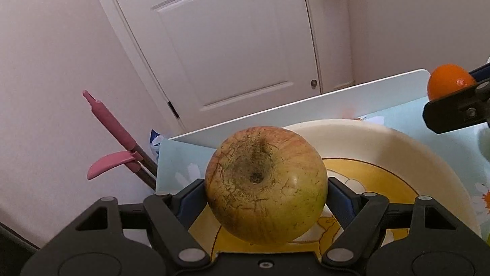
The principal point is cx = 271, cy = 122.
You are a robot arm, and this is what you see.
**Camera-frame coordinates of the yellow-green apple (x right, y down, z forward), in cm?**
(-0.1, 2.9, 12.0)

